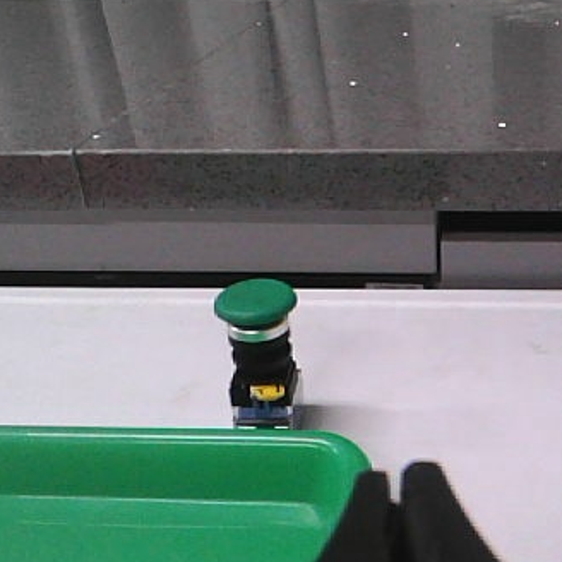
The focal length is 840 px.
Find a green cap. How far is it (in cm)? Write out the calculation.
Location: (252, 304)
Opposite edges: (215, 304), (295, 304)
Apparent size = 295 - 215 = 80 px
Real size: about 3.7 cm
Distance = focal length * real size / apparent size = 840 * 3.7 / 80 = 38.9 cm
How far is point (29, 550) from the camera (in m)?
0.361
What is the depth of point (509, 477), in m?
0.390
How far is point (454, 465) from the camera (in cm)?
39.9
